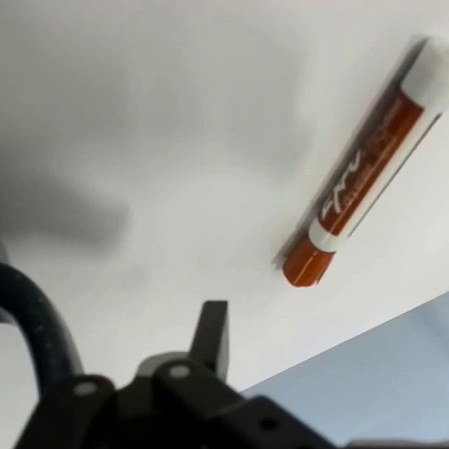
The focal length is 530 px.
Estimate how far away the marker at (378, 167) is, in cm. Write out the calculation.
Physical size ≈ 1.7 cm
Opposite edges: (354, 152), (392, 177)
Size in pixels = sqrt((392 - 354)^2 + (177 - 152)^2) = 45 px
Depth = focal length * physical size / size in pixels = 530 * 1.7 / 45 = 20.0 cm
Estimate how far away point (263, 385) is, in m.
1.066
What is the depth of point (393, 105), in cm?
18.8
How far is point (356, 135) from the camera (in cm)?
19.8
